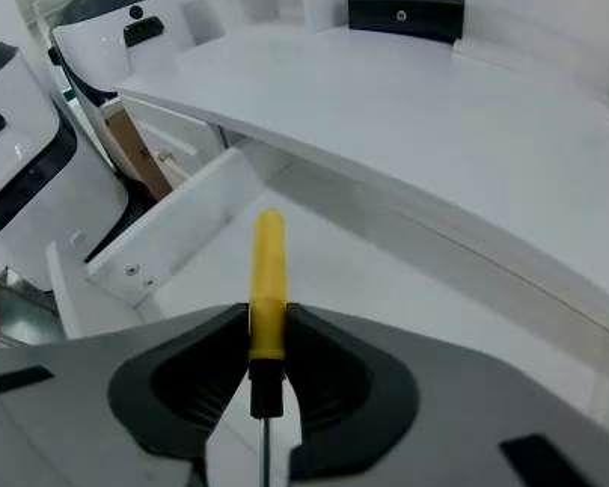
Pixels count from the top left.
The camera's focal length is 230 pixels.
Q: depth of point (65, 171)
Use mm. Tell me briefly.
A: Maybe 482 mm.
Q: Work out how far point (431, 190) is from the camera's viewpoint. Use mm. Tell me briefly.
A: Approximately 125 mm.
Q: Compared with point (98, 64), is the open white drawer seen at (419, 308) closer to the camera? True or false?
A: True.
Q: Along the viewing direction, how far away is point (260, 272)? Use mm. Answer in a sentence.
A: Point (260, 272) sits about 126 mm away.
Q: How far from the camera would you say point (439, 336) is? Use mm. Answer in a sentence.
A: I'd estimate 201 mm.
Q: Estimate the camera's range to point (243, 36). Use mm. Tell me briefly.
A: Around 390 mm.
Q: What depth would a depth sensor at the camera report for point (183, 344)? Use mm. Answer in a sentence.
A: It's about 64 mm away.
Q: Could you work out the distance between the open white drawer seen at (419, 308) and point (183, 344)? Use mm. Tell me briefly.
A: Around 214 mm, point to point.
